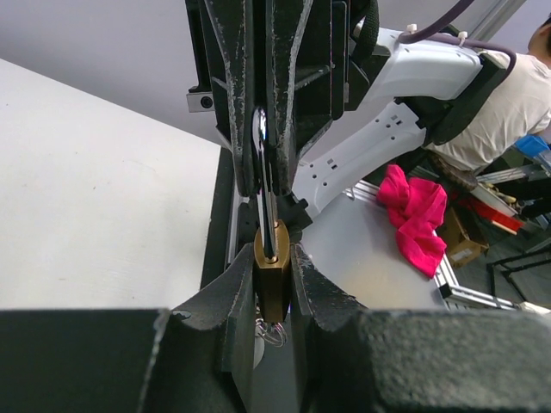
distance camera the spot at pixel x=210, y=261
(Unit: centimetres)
About 52.1cm.
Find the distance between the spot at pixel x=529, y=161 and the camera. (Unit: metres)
About 2.679m.
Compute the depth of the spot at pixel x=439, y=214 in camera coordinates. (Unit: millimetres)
About 813mm.
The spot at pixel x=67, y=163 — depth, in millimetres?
About 504mm.
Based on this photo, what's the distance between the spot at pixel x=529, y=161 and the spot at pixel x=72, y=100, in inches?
About 125.1in.
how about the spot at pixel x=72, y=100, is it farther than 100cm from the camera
No.
